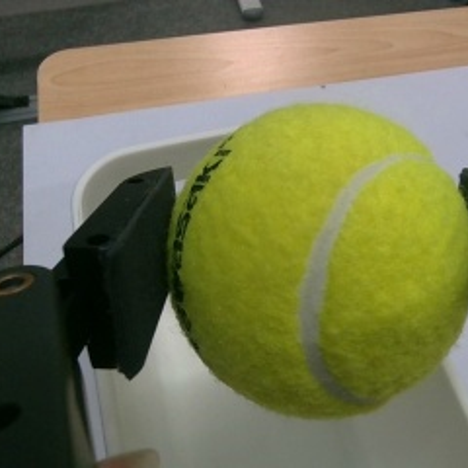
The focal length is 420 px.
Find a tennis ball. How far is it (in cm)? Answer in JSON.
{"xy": [320, 238], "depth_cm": 6.0}
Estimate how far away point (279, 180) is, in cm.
6.3
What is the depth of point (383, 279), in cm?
6.2
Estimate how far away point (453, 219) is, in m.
0.07
